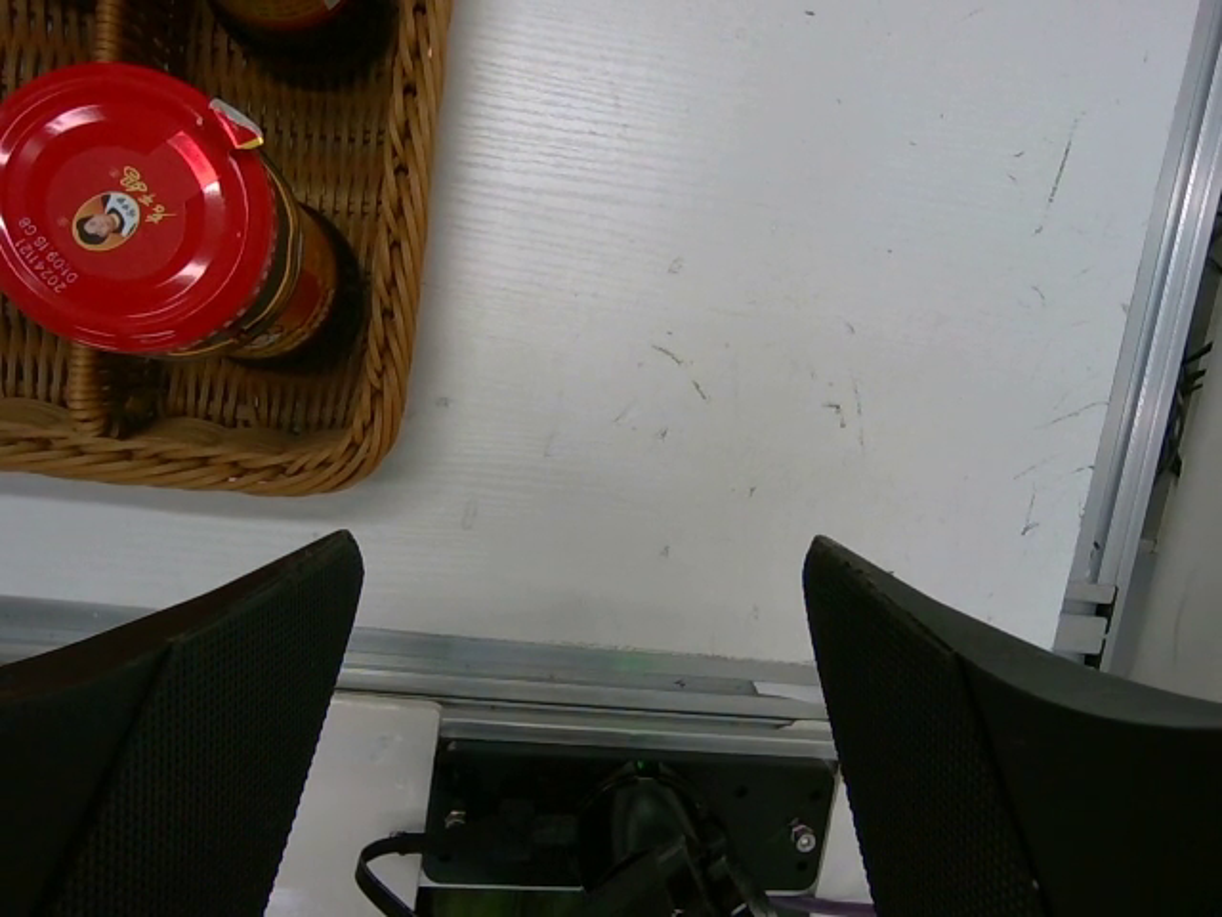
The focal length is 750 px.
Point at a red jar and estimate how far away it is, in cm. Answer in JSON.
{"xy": [155, 239], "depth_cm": 17.2}
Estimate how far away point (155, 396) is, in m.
0.301
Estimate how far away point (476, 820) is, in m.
0.357
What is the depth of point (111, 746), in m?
0.076
